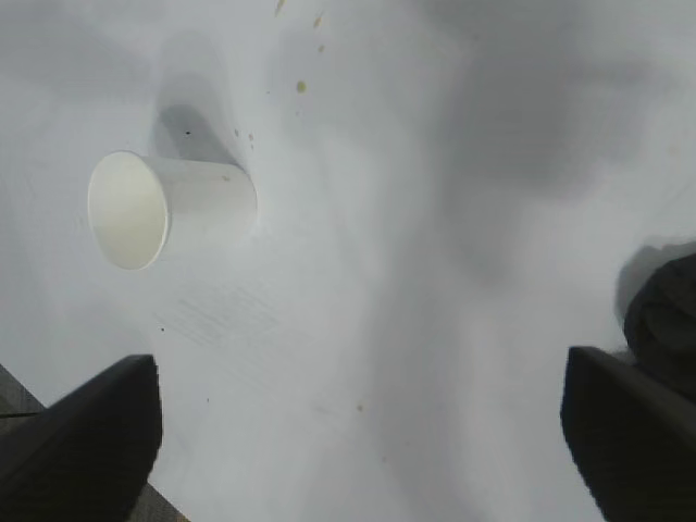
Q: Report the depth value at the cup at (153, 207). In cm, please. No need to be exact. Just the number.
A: 31
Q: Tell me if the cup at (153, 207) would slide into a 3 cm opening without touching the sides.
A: No.
